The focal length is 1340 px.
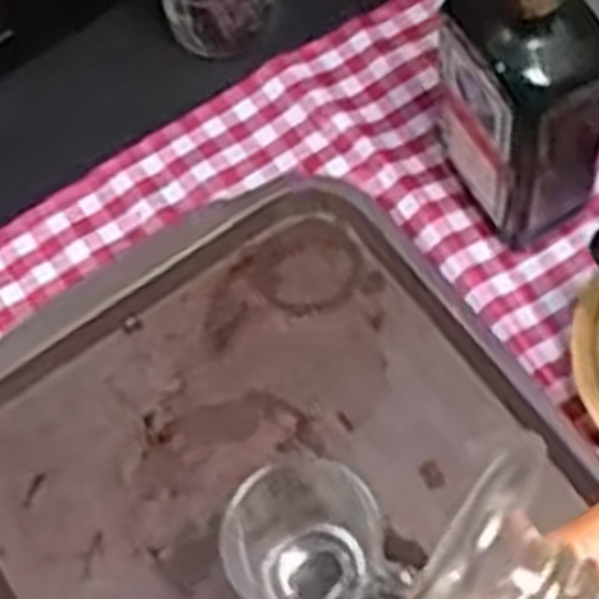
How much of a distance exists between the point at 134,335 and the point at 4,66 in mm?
210

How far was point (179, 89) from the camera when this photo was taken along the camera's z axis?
89.2 centimetres

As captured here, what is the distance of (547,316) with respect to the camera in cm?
78.4

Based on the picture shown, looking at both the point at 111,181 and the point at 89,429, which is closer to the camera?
the point at 89,429

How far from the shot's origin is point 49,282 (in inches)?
32.04

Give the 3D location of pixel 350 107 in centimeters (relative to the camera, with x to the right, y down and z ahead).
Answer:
(3.2, -12.4, 85.8)

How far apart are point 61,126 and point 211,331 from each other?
19.2 centimetres

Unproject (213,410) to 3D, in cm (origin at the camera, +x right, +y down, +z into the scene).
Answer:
(-4.8, 6.2, 77.8)

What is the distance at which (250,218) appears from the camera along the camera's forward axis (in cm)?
82.4

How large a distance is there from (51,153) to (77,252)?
0.104m

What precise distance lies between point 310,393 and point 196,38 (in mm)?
253

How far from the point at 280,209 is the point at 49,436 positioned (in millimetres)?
189

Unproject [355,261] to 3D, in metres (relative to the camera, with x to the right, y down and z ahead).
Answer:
(0.034, -0.023, 0.813)

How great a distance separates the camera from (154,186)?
0.848 m

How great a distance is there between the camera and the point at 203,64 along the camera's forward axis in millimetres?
891

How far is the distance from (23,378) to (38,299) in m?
0.051

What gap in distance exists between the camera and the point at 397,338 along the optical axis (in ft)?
2.569

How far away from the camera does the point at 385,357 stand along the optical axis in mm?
779

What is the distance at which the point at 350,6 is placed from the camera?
0.902m
